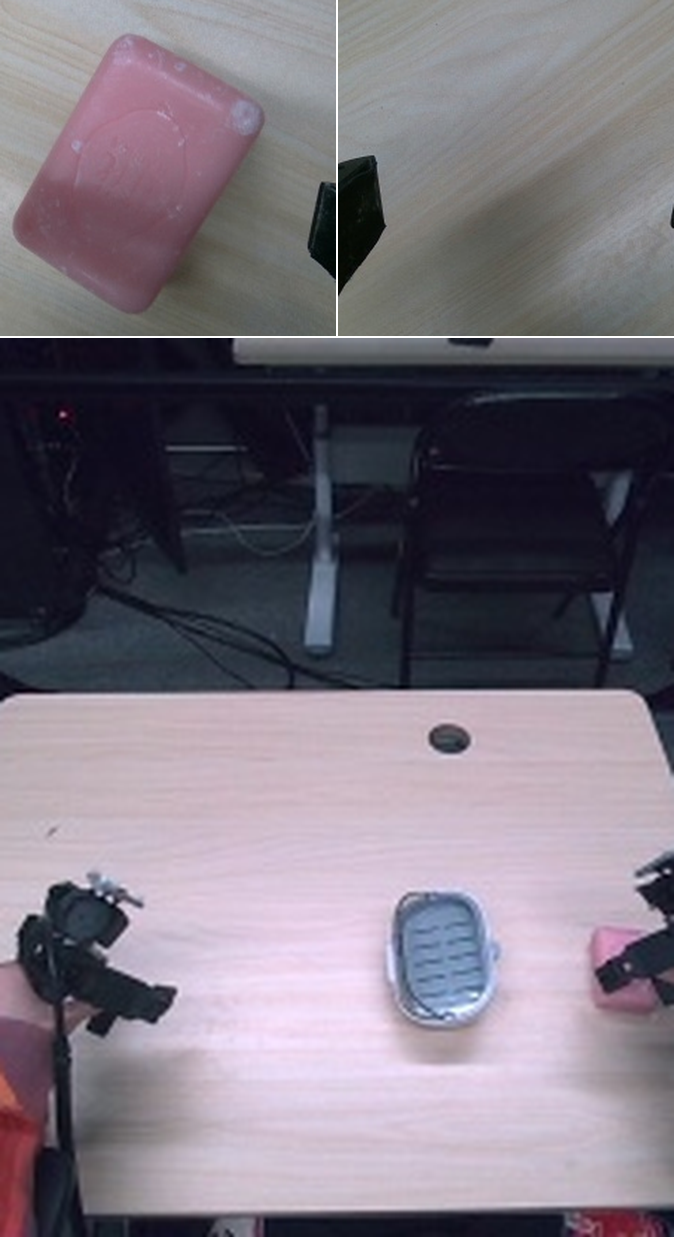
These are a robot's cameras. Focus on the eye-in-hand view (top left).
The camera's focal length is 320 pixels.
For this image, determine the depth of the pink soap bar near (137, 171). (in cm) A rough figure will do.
Estimated at 9 cm.
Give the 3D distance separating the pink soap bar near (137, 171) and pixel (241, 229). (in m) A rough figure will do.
Looks like 0.05 m.
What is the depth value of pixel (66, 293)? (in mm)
126 mm from the camera.
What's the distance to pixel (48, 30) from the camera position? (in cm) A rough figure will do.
Somewhere near 12 cm.
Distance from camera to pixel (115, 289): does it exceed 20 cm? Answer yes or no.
No
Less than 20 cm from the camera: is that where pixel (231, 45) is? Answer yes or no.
Yes
